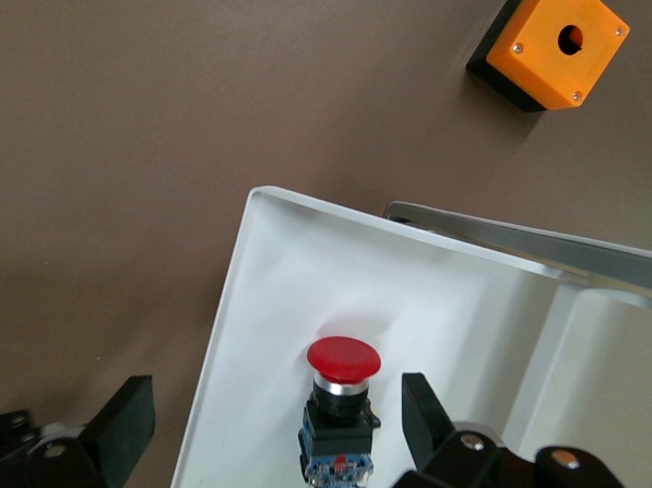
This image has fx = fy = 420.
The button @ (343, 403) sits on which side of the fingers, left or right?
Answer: right
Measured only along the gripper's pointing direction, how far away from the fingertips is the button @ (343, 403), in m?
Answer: around 0.046 m
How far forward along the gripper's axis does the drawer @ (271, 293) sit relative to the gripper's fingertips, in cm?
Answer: around 6.5 cm
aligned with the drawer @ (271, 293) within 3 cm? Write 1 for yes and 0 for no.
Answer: 1
